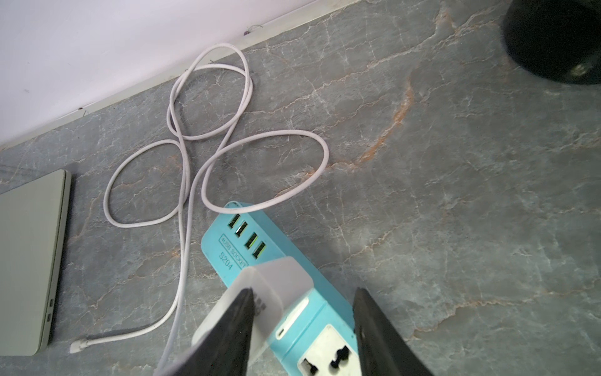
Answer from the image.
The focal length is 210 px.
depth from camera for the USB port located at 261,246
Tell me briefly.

Maybe 14.1 centimeters.

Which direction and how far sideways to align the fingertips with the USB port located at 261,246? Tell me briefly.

Roughly 2.7 centimeters left for the USB port located at 261,246.

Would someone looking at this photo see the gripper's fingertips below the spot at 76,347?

No.

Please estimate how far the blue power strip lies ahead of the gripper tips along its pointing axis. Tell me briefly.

Still 5.6 centimeters.

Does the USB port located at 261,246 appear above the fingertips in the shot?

Yes.

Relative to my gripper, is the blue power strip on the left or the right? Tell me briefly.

Left, no doubt.

